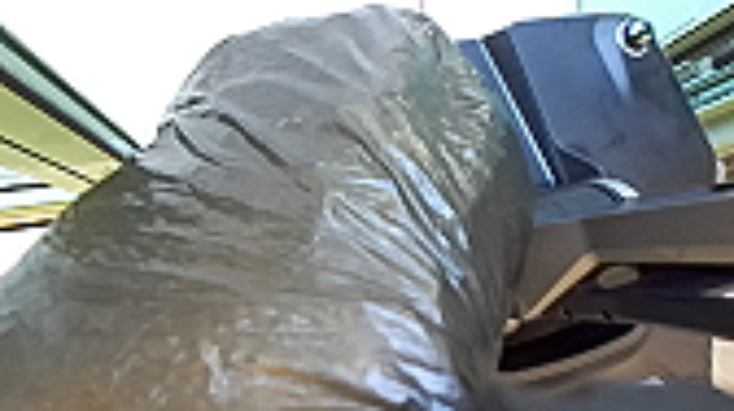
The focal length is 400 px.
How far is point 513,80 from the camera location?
0.554 metres

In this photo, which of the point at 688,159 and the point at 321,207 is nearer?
the point at 321,207

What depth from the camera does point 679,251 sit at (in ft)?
0.693

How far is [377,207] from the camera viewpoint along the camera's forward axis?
13.5 centimetres

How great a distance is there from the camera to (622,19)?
567mm

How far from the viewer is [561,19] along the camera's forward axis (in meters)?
0.564

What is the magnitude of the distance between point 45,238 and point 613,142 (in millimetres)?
594

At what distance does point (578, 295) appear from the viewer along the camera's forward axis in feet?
0.948

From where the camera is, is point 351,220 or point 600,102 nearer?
point 351,220

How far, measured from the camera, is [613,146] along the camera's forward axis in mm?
524

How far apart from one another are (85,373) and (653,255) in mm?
277

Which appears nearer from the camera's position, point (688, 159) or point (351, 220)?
point (351, 220)

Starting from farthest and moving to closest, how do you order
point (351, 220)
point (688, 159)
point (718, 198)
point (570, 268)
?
1. point (688, 159)
2. point (570, 268)
3. point (718, 198)
4. point (351, 220)

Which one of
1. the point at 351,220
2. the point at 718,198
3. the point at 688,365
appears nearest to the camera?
the point at 351,220

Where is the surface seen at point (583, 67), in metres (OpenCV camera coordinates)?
(0.303, -0.193, 0.553)

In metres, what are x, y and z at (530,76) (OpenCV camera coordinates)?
(0.222, -0.175, 0.537)

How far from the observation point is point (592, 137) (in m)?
0.523

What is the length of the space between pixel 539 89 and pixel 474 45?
0.406ft

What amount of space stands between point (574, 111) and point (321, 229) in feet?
1.689

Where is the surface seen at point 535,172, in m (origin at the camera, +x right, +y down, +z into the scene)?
(0.224, -0.044, 0.527)

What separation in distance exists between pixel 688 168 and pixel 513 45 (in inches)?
11.30

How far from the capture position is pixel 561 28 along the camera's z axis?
563 mm

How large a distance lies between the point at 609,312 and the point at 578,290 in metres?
0.024
